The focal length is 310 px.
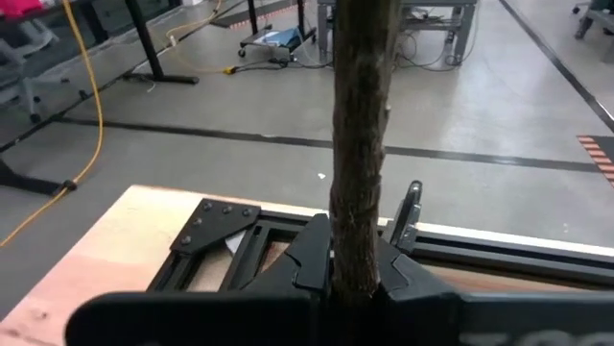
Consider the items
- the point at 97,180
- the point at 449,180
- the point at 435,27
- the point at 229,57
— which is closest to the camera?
the point at 449,180

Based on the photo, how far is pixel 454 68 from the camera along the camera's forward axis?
2.545m

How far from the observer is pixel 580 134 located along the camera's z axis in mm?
1758

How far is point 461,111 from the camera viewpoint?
6.710 ft

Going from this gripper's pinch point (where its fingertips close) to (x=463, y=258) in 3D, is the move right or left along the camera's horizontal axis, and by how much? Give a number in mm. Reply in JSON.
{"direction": "right", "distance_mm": 113}

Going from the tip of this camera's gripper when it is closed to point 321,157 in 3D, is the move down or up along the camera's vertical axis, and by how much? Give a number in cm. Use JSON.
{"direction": "up", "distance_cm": 12.3}

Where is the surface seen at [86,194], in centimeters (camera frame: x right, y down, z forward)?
(-118.6, 10.1, 164.4)

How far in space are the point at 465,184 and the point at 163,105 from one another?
84.54 inches

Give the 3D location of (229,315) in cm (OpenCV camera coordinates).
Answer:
(-0.9, 1.6, 3.5)

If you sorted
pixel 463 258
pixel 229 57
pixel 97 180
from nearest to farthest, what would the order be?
pixel 463 258, pixel 97 180, pixel 229 57

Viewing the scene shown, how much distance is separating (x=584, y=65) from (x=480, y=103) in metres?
1.090

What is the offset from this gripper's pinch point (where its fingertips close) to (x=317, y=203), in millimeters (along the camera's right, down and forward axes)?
(28, 112, 1372)

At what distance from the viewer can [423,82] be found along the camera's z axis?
2.390 m

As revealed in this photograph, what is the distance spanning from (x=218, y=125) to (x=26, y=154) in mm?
1231

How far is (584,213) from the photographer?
1325 mm

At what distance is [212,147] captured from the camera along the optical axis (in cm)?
189.7

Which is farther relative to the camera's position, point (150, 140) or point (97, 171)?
point (150, 140)

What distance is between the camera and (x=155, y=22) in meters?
4.240

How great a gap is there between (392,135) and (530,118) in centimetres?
87.6

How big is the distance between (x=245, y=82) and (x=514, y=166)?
6.627ft

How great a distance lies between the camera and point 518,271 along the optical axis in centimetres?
24.2

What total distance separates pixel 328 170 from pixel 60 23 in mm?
3468

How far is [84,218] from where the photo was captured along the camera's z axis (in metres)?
1.514

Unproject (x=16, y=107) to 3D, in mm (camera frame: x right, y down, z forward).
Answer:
(-2350, -550, 2476)

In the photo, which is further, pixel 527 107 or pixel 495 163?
pixel 527 107

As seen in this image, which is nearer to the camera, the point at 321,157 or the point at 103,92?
the point at 321,157

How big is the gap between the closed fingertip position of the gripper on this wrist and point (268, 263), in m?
0.172
